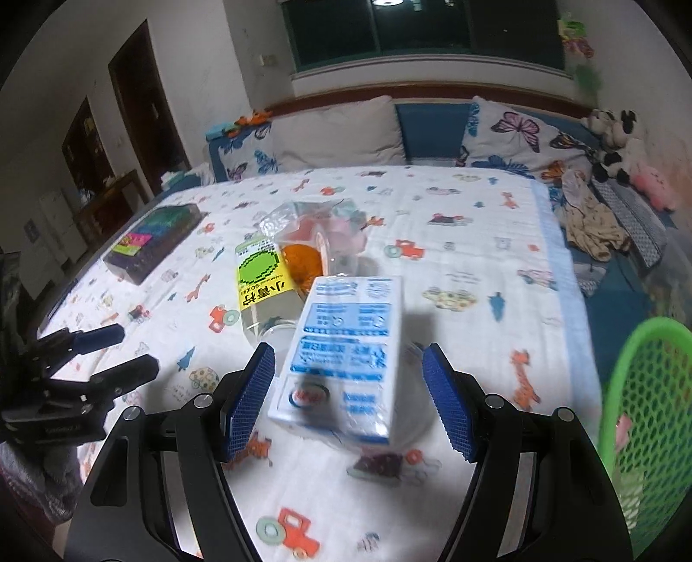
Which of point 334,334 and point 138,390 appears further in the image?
point 138,390

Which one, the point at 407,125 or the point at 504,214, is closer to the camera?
the point at 504,214

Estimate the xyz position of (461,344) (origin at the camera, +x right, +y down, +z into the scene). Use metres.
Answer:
(0.091, 0.052, 0.195)

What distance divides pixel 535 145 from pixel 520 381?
40.70 inches

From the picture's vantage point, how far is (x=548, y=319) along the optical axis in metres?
0.188

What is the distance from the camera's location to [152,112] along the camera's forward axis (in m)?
1.851

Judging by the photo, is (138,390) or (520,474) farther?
(138,390)

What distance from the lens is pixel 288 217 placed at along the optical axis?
270 millimetres

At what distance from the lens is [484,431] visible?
64 millimetres

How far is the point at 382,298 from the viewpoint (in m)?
0.166

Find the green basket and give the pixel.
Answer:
(649, 415)

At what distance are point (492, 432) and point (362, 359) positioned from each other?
8.6cm

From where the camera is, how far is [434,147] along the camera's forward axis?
3.345 ft

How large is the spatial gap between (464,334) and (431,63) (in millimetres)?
1845

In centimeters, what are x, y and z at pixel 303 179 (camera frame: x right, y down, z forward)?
(-9.2, -20.4, 51.9)

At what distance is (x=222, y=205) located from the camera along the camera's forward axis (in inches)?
20.28

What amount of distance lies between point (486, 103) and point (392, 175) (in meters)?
0.791

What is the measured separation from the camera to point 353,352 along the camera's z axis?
5.62 inches
